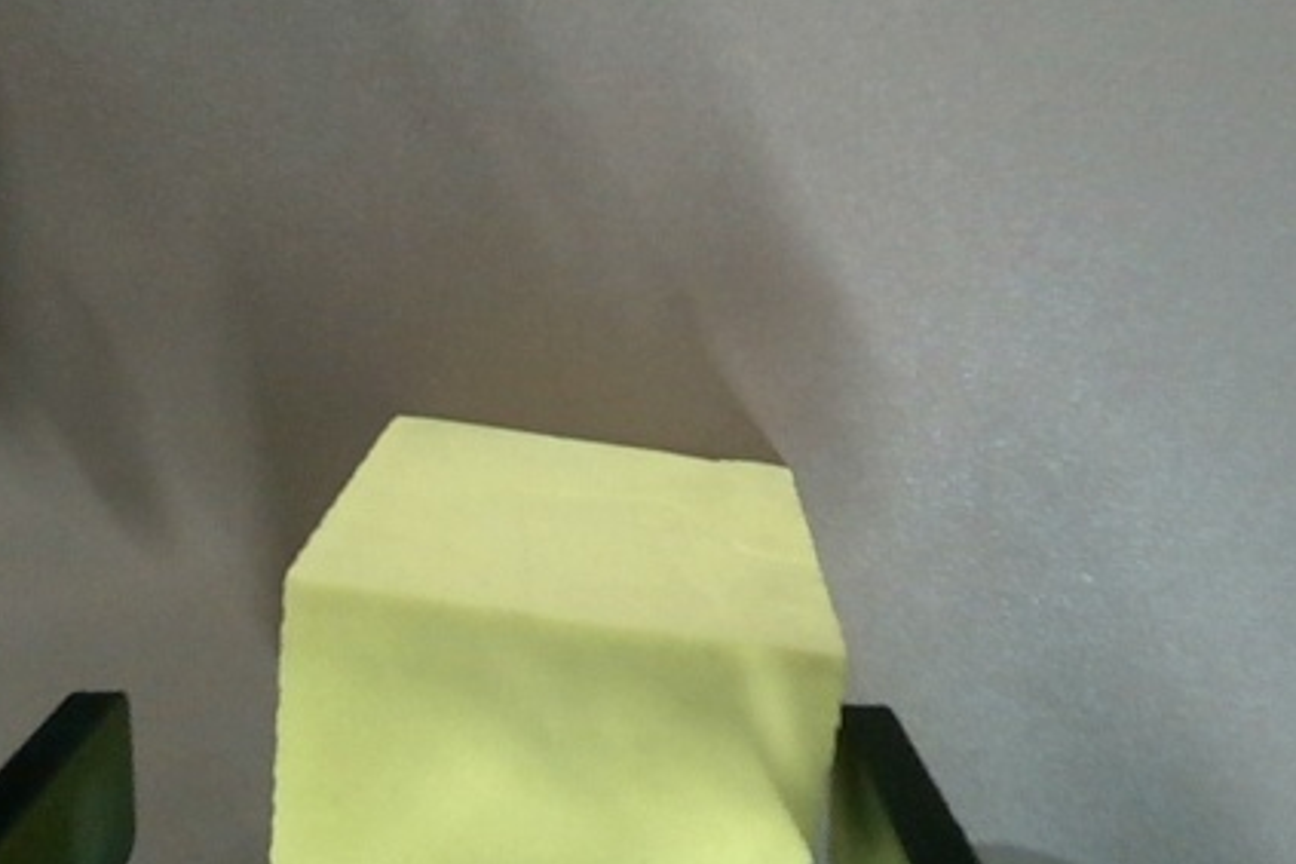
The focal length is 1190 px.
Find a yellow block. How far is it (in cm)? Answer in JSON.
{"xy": [565, 669], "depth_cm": 13.2}
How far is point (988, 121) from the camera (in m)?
0.174
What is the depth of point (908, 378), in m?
0.184
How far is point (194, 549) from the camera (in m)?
0.200
